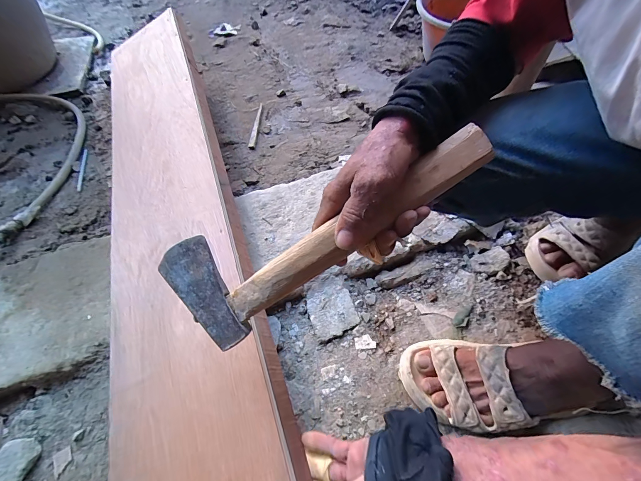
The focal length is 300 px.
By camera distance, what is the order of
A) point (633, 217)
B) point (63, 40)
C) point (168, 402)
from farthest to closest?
point (63, 40) → point (633, 217) → point (168, 402)

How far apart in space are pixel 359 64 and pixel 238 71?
433 millimetres

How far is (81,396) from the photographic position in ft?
1.545

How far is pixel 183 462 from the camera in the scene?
34.8 cm

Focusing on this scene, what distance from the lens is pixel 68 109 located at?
957 mm

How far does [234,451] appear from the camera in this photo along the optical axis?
1.086 ft

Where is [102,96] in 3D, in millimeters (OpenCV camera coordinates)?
(-752, -496, 1017)

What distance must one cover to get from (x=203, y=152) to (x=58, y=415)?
19.46 inches

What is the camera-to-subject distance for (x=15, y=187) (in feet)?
2.530

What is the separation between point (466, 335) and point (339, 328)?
20.2 centimetres

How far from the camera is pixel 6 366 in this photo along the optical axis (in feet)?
1.541

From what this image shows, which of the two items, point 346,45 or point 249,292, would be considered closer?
point 249,292

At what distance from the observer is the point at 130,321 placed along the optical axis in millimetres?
461

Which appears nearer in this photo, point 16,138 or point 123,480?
point 123,480

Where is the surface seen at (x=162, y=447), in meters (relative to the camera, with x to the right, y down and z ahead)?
(-0.195, 0.254, 0.363)

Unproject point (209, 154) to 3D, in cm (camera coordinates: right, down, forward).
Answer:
(-21.4, -16.5, 56.8)

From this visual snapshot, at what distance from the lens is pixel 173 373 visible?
396 mm

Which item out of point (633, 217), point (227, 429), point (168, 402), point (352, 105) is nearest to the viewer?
point (227, 429)

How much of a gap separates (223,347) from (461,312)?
0.382 metres

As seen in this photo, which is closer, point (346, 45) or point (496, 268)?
point (496, 268)

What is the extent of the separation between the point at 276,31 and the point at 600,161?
128.5 centimetres

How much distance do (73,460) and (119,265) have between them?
295 millimetres

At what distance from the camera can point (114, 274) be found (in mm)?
522
